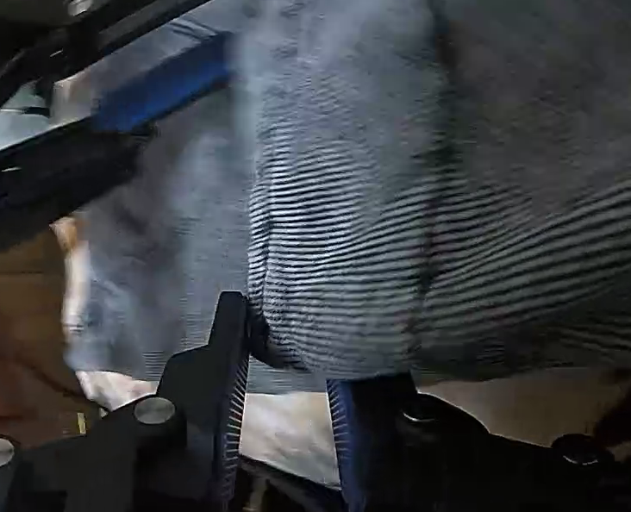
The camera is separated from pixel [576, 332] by 2.8 inches.
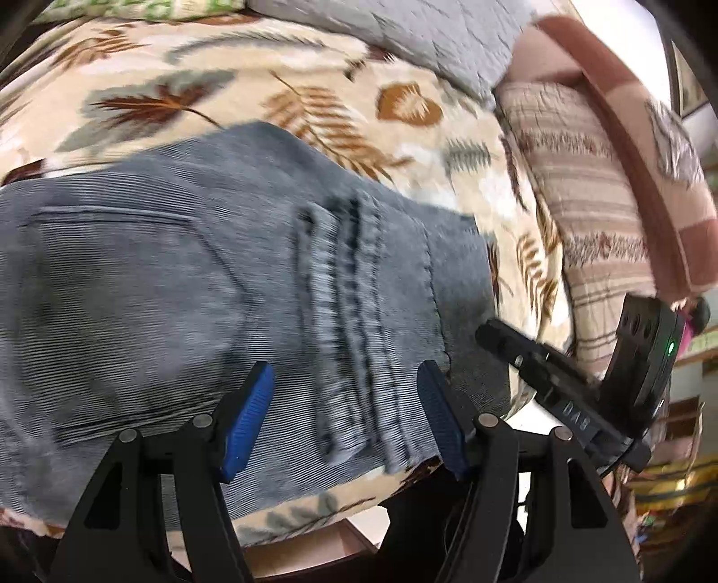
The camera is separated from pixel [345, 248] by 6.5 inches.
